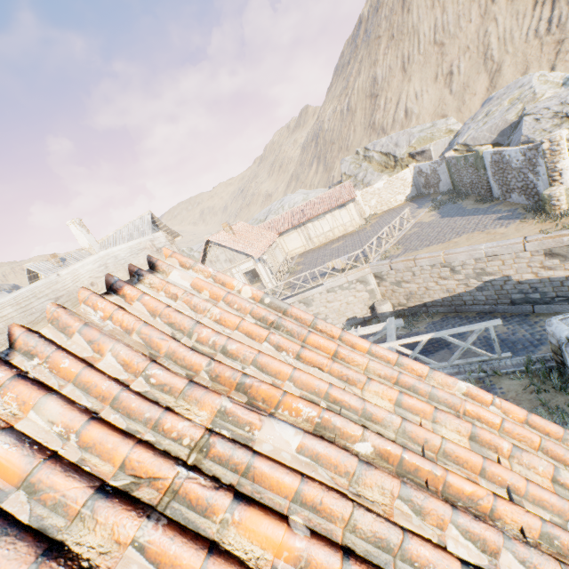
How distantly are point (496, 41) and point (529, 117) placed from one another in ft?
122

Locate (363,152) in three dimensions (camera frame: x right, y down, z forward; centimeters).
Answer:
(1028, -1724, 3716)

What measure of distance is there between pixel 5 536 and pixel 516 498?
2.09 meters

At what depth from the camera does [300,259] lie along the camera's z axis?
2830 centimetres

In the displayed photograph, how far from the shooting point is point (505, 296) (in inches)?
517

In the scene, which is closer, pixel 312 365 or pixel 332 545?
pixel 332 545

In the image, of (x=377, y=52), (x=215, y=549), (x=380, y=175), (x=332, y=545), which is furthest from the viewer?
(x=377, y=52)

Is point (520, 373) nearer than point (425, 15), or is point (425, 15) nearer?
point (520, 373)

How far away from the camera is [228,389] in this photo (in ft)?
4.82

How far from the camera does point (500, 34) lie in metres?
40.4

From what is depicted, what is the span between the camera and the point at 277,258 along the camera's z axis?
25.5 meters

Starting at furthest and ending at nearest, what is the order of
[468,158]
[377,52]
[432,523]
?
1. [377,52]
2. [468,158]
3. [432,523]

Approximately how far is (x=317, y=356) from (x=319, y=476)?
2.18 ft

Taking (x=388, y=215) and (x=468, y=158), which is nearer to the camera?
(x=468, y=158)

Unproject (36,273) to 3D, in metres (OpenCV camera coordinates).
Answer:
(-18.94, -0.85, 21.69)

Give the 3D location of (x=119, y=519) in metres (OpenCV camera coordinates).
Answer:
(-0.52, 0.75, 0.90)

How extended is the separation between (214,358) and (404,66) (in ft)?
231

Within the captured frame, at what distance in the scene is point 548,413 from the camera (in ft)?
18.1

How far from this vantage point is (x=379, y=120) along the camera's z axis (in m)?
54.4

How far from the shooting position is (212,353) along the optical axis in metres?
1.64

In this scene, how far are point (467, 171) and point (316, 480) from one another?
81.3 ft

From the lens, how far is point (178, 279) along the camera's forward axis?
82.2 inches

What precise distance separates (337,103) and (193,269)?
8666 cm
